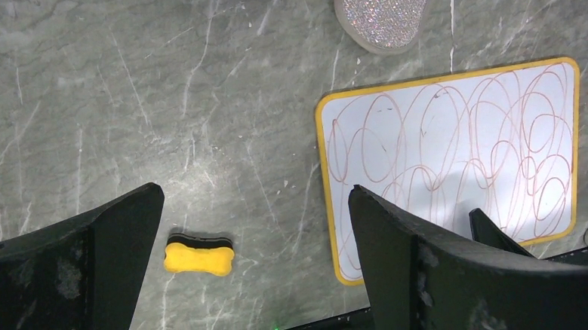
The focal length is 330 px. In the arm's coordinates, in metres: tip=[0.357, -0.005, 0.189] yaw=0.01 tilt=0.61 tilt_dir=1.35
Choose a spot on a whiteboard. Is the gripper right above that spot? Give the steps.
Whiteboard: pixel (455, 143)
Where the gripper would land: (232, 116)
Error right in the image ≈ 0.250 m
Error up in the image ≈ -0.035 m
Image right, in the arm's axes = (cos(yaw), sin(yaw)) = (cos(0.01), sin(0.01)) = (1.000, 0.010)
Image up, in the arm's axes = (-sin(yaw), cos(yaw)) = (-0.010, 1.000)
Move = error right * image right + error up * image up = 0.250 * (1.000, 0.010) + (-0.035) * (-0.010, 1.000) = (0.250, -0.033) m
New position = tip + move = (0.357, -0.005) + (0.250, -0.033) = (0.607, -0.038) m
Length of the move = sqrt(0.250^2 + (-0.033)^2) = 0.252 m
Lined up (within 0.02 m)? 0.252 >= 0.02, so no
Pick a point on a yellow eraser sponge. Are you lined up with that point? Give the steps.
Yellow eraser sponge: pixel (195, 255)
Where the gripper would land: (232, 116)
Error right in the image ≈ -0.042 m
Error up in the image ≈ -0.146 m
Image right, in the arm's axes = (cos(yaw), sin(yaw)) = (cos(0.01), sin(0.01)) = (1.000, 0.010)
Image up, in the arm's axes = (-sin(yaw), cos(yaw)) = (-0.010, 1.000)
Move = error right * image right + error up * image up = -0.042 * (1.000, 0.010) + (-0.146) * (-0.010, 1.000) = (-0.041, -0.146) m
New position = tip + move = (0.357, -0.005) + (-0.041, -0.146) = (0.316, -0.151) m
Length of the move = sqrt((-0.041)^2 + (-0.146)^2) = 0.152 m
Lined up (within 0.02 m)? 0.152 >= 0.02, so no
